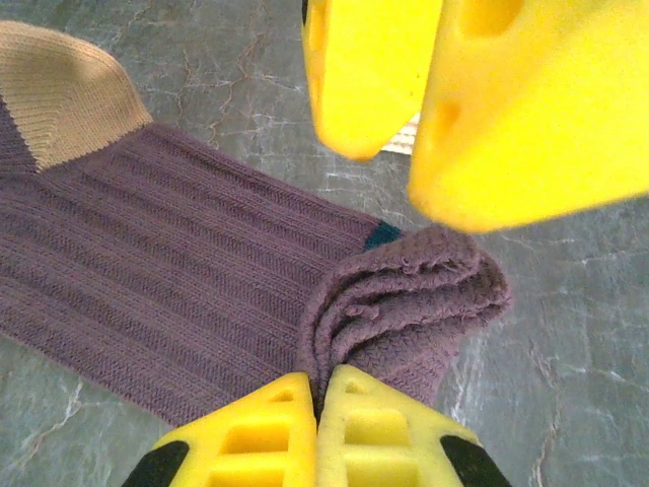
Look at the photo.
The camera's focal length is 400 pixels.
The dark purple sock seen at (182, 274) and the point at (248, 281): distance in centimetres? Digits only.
2.1

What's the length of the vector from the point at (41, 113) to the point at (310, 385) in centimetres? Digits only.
12.1

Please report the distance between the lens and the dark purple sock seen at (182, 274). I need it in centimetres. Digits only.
12.3

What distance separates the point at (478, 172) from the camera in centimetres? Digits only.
4.8

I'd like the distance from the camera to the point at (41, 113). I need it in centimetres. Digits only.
12.6

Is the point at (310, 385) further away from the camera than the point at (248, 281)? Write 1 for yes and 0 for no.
0

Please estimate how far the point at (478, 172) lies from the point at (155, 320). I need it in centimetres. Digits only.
9.9

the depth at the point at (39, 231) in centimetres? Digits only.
12.3

